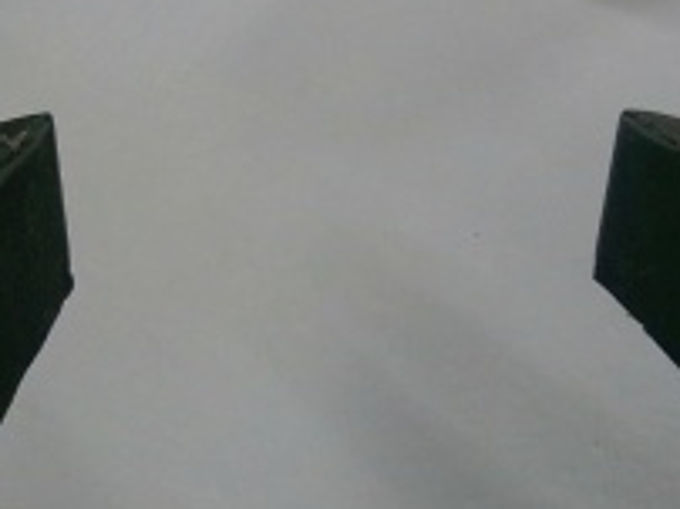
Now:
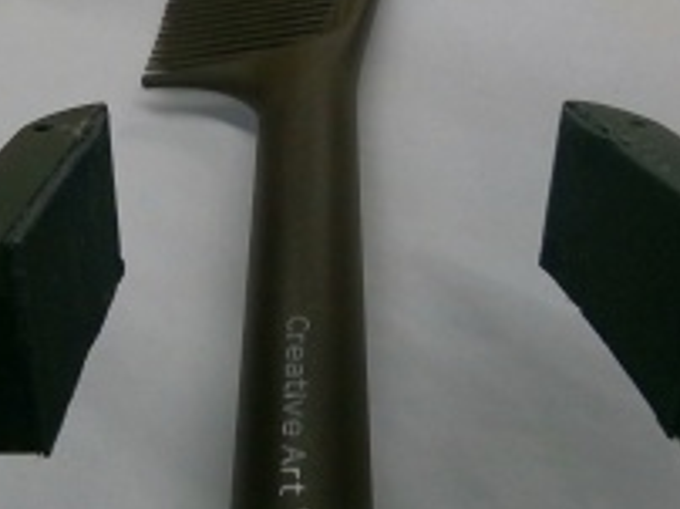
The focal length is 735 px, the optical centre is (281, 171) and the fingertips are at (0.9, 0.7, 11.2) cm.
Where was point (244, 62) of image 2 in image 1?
out of view
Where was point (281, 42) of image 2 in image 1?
out of view
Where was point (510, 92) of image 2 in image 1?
out of view
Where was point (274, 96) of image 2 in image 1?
out of view
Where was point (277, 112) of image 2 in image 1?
out of view
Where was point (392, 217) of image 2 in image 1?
out of view
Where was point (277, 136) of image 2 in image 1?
out of view
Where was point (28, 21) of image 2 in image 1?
[652, 41]
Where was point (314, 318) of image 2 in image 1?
out of view
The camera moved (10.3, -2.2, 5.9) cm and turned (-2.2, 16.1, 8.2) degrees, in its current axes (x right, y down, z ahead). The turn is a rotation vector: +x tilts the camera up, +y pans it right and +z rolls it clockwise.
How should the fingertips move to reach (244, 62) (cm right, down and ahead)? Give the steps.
In image 1: out of view, so can't triangulate
Depth by eye ~ 15.1 cm
Right of the camera = (x - centre x) * depth / focal length = (244 - 281) * 15.1 / 735 = -0.8 cm
Down from the camera = (y - centre y) * depth / focal length = (62 - 171) * 15.1 / 735 = -2.2 cm
From the fingertips = (right, down, depth) - fingertips = (-0.8, -2.2, 15.1) - (0.9, 0.7, 11.2) = (-1.7, -2.9, 3.9) cm
Would closing now pinch that exact spot? no
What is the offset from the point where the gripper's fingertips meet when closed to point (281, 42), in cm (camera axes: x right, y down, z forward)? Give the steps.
In image 1: out of view, so can't triangulate
Depth by eye ~ 15.4 cm
Right of the camera = (x - centre x) * depth / focal length = (281 - 281) * 15.4 / 735 = 0.0 cm
Down from the camera = (y - centre y) * depth / focal length = (42 - 171) * 15.4 / 735 = -2.7 cm
From the fingertips = (right, down, depth) - fingertips = (0.0, -2.7, 15.4) - (0.9, 0.7, 11.2) = (-0.9, -3.4, 4.2) cm
Would closing now pinch that exact spot? no
